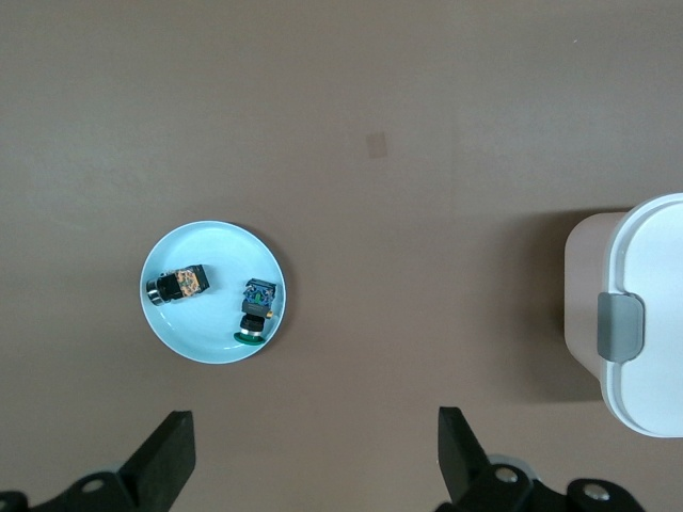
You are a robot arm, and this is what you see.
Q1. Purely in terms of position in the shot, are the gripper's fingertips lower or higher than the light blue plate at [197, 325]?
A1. lower

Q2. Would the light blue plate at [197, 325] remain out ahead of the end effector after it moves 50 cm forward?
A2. nope

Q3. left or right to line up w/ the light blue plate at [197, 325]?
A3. left

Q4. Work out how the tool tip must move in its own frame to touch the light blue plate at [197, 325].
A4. 18.5 cm to the left / 5.8 cm down / 37.9 cm forward

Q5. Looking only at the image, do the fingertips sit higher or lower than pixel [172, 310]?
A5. lower

